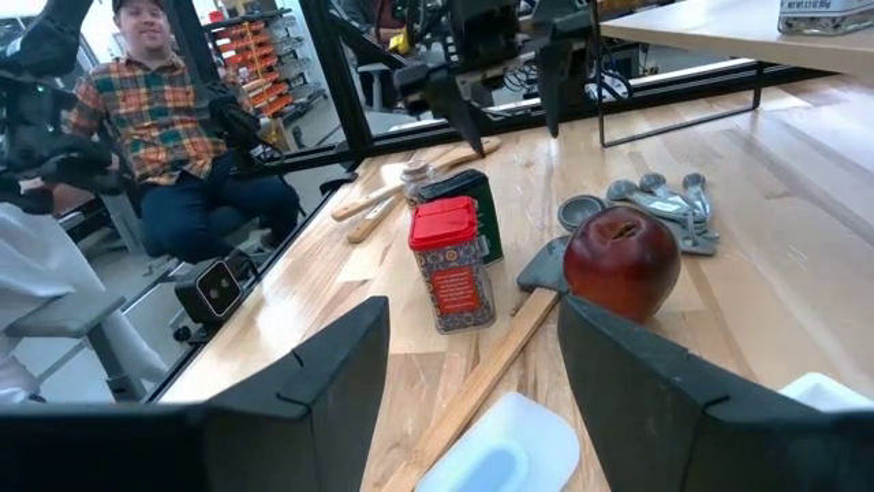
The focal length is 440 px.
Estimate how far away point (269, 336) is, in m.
0.386
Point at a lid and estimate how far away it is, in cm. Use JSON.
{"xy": [444, 217], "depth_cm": 31.2}
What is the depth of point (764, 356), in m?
0.247
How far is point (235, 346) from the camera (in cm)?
38.2
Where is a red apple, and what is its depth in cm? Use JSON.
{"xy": [623, 250], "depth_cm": 25.3}
